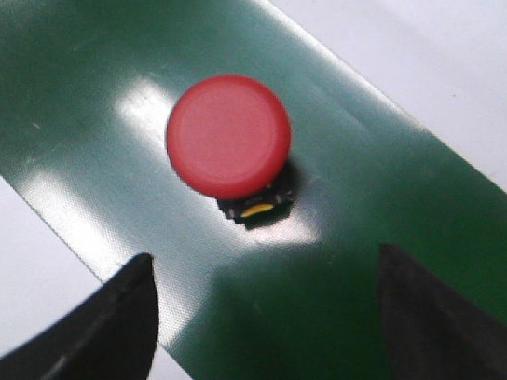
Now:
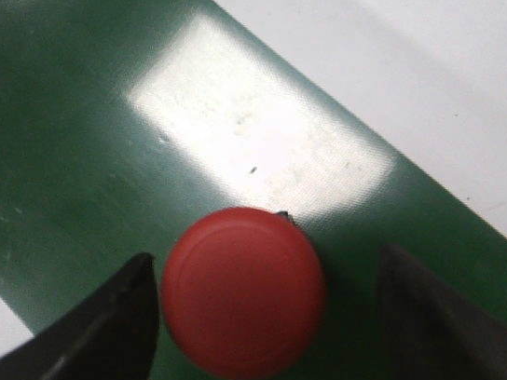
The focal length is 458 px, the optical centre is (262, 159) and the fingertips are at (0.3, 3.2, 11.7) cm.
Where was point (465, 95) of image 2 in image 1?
[462, 78]
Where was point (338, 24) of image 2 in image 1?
[350, 13]
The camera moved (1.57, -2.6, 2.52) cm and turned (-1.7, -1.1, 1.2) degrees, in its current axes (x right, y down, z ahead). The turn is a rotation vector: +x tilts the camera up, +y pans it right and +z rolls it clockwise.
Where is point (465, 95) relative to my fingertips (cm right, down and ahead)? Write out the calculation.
Same point in image 1: (462, 78)
Lens distortion: small
Corrected for the turn = (462, 78) rotated by (1.7, 1.1, -1.2) degrees = (472, 59)
Parallax in y = 59 - 95 = -36 px
Pixels from centre = 59 - 159 = -100 px
Depth = (focal length * move down - pixels from centre * move ahead) / parallax = (458 * (-2.6) - (-100) * 2.52) / (-36) = (-1190.8 - (-252)) / (-36) = -938.8 / (-36) = 26.1 cm
Right of the camera = (x - centre x) * depth / focal length = (465 - 262) * 26.1 / 458 = 11.6 cm
Down from the camera = (y - centre y) * depth / focal length = (95 - 159) * 26.1 / 458 = -3.6 cm
Offset = (right, down, depth) - fingertips = (11.6, -3.6, 26.1) - (0.3, 3.2, 11.7) = (11.3, -6.8, 14.4) cm
Would closing now pinch that exact spot? no
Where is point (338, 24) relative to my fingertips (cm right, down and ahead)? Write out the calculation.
Same point in image 1: (350, 13)
Lens distortion: small
Corrected for the turn = (350, 13) rotated by (1.7, 1.1, -1.2) degrees = (357, -5)
Parallax in y = -5 - 24 = -29 px
Pixels from centre = -5 - 159 = -164 px
Depth = (focal length * move down - pixels from centre * move ahead) / parallax = (458 * (-2.6) - (-164) * 2.52) / (-29) = (-1190.8 - (-413.28)) / (-29) = -777.52 / (-29) = 26.8 cm
Right of the camera = (x - centre x) * depth / focal length = (338 - 262) * 26.8 / 458 = 4.4 cm
Down from the camera = (y - centre y) * depth / focal length = (24 - 159) * 26.8 / 458 = -7.9 cm
Offset = (right, down, depth) - fingertips = (4.4, -7.9, 26.8) - (0.3, 3.2, 11.7) = (4.1, -11.1, 15.1) cm
Would closing now pinch that exact spot? no
